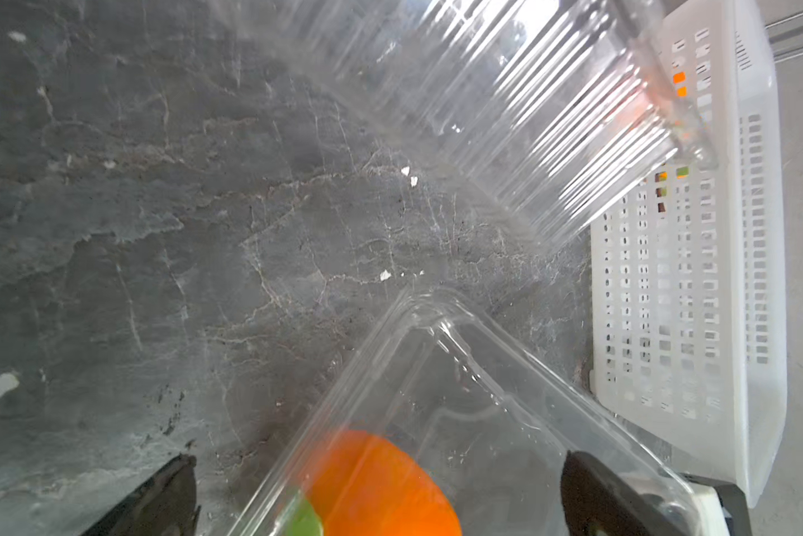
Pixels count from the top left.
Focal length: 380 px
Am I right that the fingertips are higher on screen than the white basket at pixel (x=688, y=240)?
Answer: No.
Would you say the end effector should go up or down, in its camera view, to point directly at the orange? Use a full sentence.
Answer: For pointing at the orange, the required shift in the wrist image is down.
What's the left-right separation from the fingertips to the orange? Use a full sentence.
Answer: The left-right offset of the orange with respect to the end effector is 0.4 centimetres right.
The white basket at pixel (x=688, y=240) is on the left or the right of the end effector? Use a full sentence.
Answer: For alignment with the white basket, the direction of travel is right.
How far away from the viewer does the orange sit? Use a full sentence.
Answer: In this image, the depth of the orange is roughly 12.3 centimetres.
